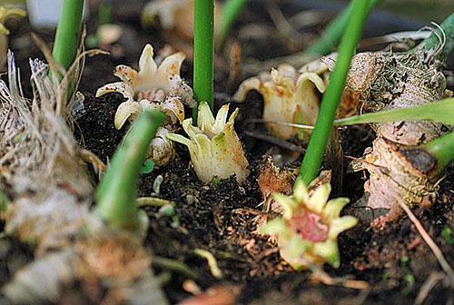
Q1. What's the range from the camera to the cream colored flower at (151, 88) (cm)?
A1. 33.2 cm

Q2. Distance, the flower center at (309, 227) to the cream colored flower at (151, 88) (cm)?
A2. 9.0 cm

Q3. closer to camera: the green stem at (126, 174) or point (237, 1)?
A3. the green stem at (126, 174)

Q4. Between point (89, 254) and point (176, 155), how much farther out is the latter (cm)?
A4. 7.5 cm

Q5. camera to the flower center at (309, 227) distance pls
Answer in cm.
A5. 26.6 cm

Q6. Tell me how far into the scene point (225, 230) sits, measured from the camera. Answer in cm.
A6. 29.0 cm

